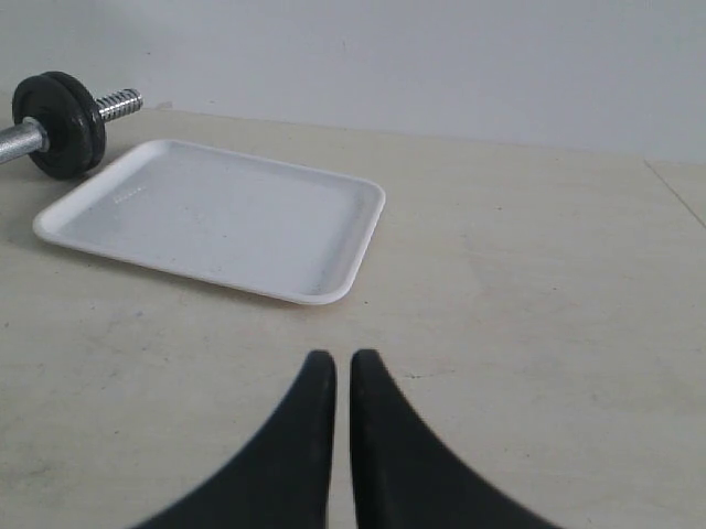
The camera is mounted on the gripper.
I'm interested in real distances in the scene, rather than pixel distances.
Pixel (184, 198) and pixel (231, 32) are 22.4 centimeters apart.
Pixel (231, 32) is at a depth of 61.2 centimeters.
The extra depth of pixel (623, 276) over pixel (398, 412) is 37.5 centimeters.
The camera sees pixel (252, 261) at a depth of 43.4 centimeters.
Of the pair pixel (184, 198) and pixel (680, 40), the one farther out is pixel (680, 40).
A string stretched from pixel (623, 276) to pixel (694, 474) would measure 18.8 centimeters.
